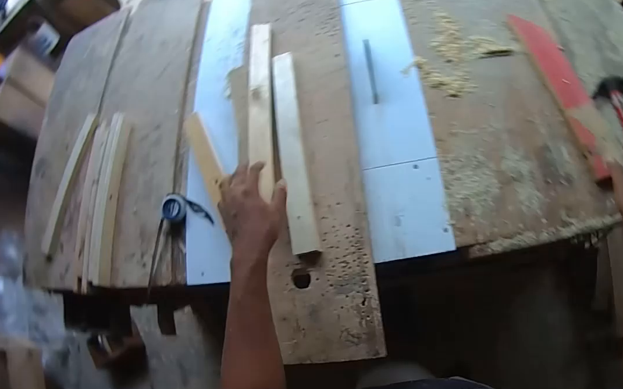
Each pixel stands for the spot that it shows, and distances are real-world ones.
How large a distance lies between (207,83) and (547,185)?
72.9 centimetres

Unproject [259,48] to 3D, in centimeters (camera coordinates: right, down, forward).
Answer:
(-11.6, -29.9, 70.6)

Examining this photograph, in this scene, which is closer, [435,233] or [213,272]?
[435,233]

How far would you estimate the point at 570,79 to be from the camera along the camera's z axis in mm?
531

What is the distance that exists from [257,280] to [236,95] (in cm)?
39.7

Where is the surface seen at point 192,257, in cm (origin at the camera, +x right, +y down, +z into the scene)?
(-22.9, 11.8, 65.7)

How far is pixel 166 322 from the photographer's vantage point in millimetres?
1141

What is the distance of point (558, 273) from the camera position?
3.508 feet

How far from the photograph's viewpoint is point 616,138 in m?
0.491

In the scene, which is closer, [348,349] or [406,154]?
[348,349]

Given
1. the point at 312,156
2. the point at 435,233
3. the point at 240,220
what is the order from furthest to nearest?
the point at 312,156, the point at 435,233, the point at 240,220

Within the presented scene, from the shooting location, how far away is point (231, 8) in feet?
2.704

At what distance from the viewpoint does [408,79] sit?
639 millimetres

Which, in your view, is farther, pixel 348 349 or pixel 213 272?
pixel 213 272

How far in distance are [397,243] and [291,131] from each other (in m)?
0.265

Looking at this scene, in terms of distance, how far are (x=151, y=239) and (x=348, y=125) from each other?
0.456 m

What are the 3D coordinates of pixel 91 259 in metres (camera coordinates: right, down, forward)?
(-0.487, 0.140, 0.677)

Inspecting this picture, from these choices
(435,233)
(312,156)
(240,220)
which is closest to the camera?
(240,220)

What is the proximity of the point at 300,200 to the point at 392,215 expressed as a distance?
14.9 cm

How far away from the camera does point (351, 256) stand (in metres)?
0.559

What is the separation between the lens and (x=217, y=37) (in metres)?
0.818

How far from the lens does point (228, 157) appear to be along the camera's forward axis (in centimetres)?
69.2

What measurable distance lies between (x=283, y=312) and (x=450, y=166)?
0.364 m
